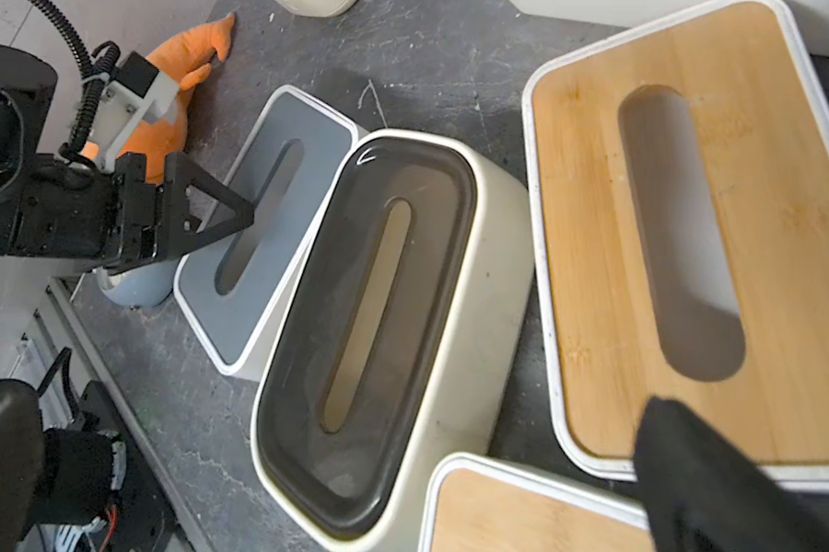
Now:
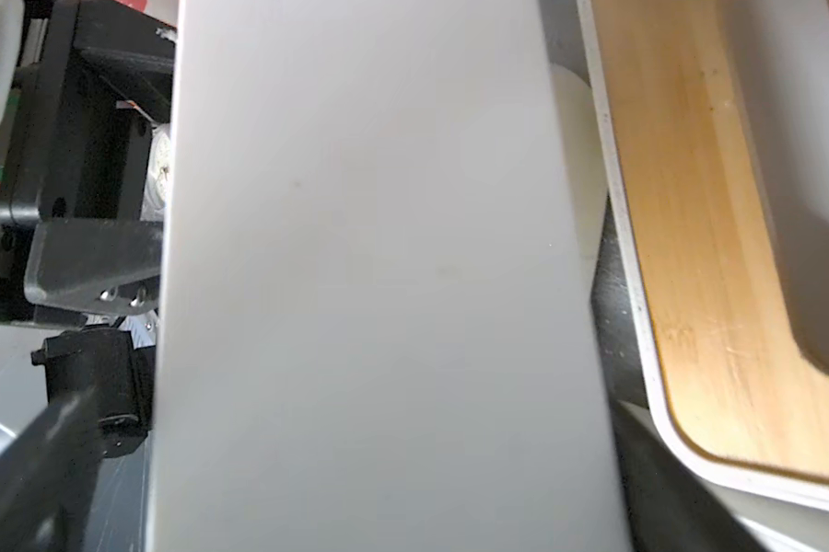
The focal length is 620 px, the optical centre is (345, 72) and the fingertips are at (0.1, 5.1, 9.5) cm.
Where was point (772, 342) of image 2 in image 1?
[645, 353]
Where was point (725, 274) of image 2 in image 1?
[614, 304]
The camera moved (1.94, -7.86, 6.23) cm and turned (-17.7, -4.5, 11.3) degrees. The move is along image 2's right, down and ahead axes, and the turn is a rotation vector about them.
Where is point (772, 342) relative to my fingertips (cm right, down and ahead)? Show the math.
In image 1: (645, 353)
Lens distortion: small
Without the rotation = (645, 353) rotated by (17.7, 4.5, -11.3) degrees = (713, 88)
Parallax in y = 88 − 342 = -254 px
Pixels from centre = 88 − 72 = 16 px
Depth = (focal length × move down − pixels from centre × move ahead) ÷ parallax = (620 × (-7.86) − 16 × 6.23) ÷ (-254) = (-4873.2 − 99.68) ÷ (-254) = -4972.88 ÷ (-254) = 19.6 cm
Right of the camera ≈ 13.6 cm
Down from the camera ≈ 8.0 cm
Offset = (right, down, depth) − fingertips = (13.6, 8.0, 19.6) − (0.1, 5.1, 9.5) = (13.5, 2.9, 10.1) cm
If I closed now, would that point be between the fingertips? no
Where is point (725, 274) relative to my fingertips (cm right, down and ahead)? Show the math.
In image 1: (614, 304)
Lens distortion: small
Without the rotation = (614, 304) rotated by (17.7, 4.5, -11.3) degrees = (680, 48)
Parallax in y = 48 − 274 = -226 px
Pixels from centre = 48 − 72 = -24 px
Depth = (focal length × move down − pixels from centre × move ahead) ÷ parallax = (620 × (-7.86) − (-24) × 6.23) ÷ (-226) = (-4873.2 − (-149.52)) ÷ (-226) = -4723.68 ÷ (-226) = 20.9 cm
Right of the camera ≈ 12.9 cm
Down from the camera ≈ 6.4 cm
Offset = (right, down, depth) − fingertips = (12.9, 6.4, 20.9) − (0.1, 5.1, 9.5) = (12.8, 1.3, 11.4) cm
If I closed now, would that point be between the fingertips? no
